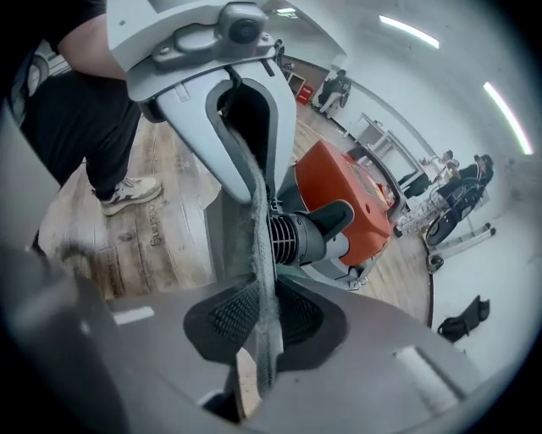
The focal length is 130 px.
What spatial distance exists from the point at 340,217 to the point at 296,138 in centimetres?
136.6

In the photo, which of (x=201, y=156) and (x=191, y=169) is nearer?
(x=201, y=156)

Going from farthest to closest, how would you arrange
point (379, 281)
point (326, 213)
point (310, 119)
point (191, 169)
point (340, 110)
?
point (340, 110) > point (310, 119) > point (379, 281) > point (191, 169) > point (326, 213)

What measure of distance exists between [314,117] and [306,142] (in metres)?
1.752

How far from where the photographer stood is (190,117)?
0.064 metres

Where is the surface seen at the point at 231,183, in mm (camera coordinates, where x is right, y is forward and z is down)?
(-29, 91, -20)

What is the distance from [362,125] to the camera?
9.151 ft

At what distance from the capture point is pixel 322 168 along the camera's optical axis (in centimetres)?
16.7

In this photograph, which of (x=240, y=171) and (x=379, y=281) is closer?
(x=240, y=171)

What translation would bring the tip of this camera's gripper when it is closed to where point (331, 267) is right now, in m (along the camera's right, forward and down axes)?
(0.095, 0.062, 0.031)

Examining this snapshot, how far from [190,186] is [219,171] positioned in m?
0.536

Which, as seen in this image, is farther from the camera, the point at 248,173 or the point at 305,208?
the point at 305,208

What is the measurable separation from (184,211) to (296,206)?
1.501ft

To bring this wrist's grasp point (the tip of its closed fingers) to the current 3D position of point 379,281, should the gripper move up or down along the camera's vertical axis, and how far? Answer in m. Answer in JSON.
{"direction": "down", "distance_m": 0.488}

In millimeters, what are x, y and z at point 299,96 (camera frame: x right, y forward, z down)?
(764, 2768, -3108)

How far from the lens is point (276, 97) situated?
8.0 cm

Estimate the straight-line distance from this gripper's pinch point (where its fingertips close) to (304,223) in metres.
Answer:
0.064

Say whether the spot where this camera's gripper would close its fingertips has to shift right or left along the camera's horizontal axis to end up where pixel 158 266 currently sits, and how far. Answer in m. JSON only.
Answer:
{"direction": "left", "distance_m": 0.363}

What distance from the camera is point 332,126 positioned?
2674 mm

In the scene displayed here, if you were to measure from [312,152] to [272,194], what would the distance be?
0.411ft

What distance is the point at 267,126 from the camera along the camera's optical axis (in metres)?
0.090

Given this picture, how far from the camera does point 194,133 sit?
68 mm

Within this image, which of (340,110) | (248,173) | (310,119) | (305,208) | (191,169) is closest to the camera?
(248,173)

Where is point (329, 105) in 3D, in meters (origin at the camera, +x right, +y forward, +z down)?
(1.582, 2.759, -2.874)

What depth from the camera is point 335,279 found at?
18.6cm

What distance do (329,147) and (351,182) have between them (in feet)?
0.228

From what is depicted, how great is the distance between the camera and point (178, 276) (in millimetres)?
336
